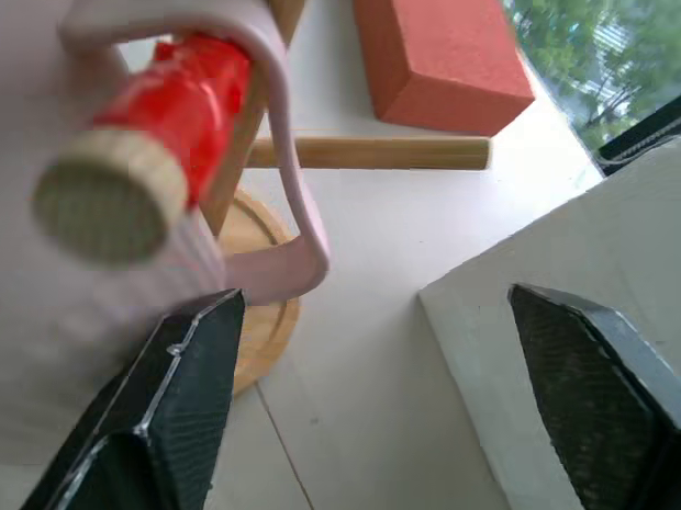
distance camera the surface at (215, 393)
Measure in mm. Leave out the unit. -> 78
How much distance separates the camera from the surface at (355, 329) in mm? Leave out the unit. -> 245
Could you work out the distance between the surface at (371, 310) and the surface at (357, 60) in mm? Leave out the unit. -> 221
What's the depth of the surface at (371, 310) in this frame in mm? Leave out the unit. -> 256
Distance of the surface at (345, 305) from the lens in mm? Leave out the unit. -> 248
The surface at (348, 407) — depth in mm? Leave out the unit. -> 228
